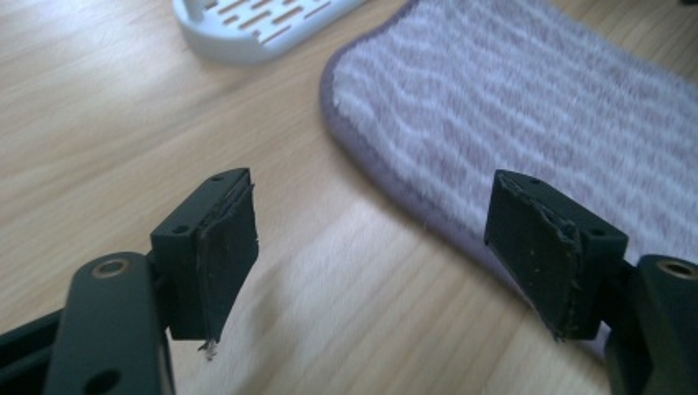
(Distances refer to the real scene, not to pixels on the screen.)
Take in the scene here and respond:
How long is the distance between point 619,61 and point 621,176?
0.247ft

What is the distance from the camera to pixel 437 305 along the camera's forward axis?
129 millimetres

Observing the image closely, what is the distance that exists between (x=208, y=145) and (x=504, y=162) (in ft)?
0.415

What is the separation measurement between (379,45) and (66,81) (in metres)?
0.151

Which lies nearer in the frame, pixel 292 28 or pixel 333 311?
pixel 333 311

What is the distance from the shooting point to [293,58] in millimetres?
186

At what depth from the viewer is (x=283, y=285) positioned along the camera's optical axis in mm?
129

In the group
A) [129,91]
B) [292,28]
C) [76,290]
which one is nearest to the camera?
[76,290]

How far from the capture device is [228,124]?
163 mm

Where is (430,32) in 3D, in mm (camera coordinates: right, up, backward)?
(41, 84, -180)

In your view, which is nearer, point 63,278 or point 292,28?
point 63,278

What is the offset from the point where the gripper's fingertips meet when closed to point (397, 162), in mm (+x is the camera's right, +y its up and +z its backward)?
(10, 16, -32)

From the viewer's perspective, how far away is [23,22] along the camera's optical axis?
187 mm

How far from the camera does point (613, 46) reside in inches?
7.31

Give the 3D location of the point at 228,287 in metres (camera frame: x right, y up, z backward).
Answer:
(-0.029, -0.021, -0.085)

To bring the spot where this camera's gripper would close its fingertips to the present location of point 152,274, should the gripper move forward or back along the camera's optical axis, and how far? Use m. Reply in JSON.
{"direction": "back", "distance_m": 0.042}

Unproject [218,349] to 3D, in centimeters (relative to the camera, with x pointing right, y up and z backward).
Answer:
(-4.3, -5.0, -11.8)

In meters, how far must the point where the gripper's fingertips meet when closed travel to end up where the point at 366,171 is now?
0.045

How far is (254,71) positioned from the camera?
0.180 meters

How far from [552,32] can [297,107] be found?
13.8cm

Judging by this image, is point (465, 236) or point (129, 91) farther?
point (129, 91)

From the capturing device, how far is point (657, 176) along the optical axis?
147 mm

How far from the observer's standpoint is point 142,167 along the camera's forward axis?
0.150 meters

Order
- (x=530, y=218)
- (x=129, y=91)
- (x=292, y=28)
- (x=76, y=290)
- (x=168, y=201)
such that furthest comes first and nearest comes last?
(x=292, y=28) → (x=129, y=91) → (x=168, y=201) → (x=530, y=218) → (x=76, y=290)

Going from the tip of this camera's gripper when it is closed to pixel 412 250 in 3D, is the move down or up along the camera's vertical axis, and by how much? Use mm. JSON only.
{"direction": "down", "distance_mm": 19}

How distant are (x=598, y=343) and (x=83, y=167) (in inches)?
8.17

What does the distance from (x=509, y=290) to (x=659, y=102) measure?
12.4 centimetres
